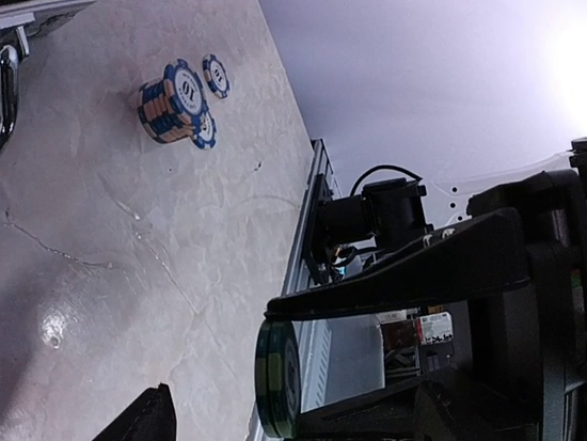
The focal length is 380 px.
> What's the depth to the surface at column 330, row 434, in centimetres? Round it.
Roughly 10 centimetres.
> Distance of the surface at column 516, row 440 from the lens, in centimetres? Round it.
Roughly 8 centimetres.
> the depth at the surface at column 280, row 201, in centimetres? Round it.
Roughly 39 centimetres.
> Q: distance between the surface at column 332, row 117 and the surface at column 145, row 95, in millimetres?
Roughly 491 millimetres.
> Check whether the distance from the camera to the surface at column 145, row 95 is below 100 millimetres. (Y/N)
N.
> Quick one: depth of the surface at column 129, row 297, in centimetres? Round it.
Roughly 16 centimetres.
